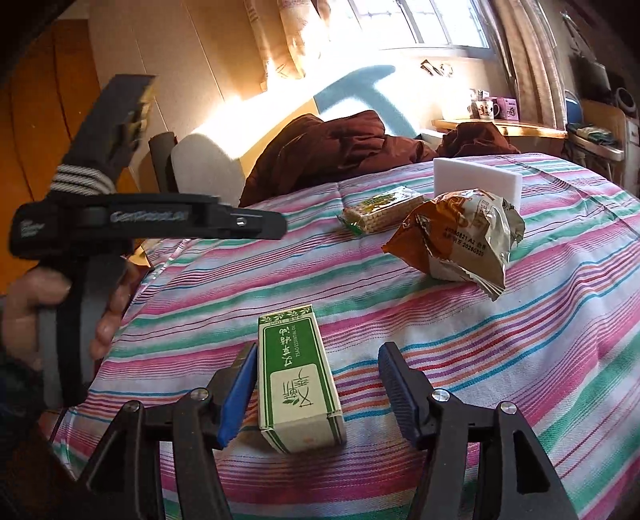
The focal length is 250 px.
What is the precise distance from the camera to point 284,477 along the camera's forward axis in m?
0.081

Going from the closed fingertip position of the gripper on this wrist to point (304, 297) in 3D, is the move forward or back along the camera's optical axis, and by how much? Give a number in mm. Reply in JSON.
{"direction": "forward", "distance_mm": 61}

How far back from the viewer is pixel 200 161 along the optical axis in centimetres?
92.1

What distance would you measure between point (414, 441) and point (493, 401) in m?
0.053

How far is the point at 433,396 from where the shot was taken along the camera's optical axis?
7.0cm

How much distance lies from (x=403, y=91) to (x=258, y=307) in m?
1.047

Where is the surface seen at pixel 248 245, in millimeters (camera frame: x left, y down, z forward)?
(92, -47, 308)

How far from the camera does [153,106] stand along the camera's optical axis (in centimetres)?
90.9

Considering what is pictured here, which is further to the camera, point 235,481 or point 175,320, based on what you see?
point 175,320

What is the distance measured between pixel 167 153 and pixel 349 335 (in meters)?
1.378

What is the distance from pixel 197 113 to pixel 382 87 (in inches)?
37.63

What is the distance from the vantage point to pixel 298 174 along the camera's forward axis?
0.409 meters

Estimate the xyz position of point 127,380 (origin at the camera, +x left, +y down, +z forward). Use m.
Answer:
(0.171, 0.089, 0.157)

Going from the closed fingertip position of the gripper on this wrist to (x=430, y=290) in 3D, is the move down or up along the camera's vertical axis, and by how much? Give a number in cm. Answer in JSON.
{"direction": "up", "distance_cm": 3.0}

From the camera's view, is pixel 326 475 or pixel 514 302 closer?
pixel 326 475

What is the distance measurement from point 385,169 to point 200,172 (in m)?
0.899

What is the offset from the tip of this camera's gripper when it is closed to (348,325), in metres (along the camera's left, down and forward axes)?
(-0.017, -0.009, 0.021)

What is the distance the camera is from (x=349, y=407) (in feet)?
0.343

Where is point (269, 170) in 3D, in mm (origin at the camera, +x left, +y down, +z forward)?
(103, -233, 473)

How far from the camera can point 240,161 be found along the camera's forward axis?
2.965 feet

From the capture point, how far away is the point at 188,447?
4.8cm

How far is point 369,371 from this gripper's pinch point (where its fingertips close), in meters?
0.029

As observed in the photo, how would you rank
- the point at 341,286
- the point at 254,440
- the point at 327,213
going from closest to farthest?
the point at 254,440 → the point at 341,286 → the point at 327,213

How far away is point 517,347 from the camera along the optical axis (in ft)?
0.308

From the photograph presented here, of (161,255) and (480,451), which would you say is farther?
(161,255)

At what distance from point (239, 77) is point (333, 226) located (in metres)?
1.220

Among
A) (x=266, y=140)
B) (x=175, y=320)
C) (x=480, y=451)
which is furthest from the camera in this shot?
(x=266, y=140)
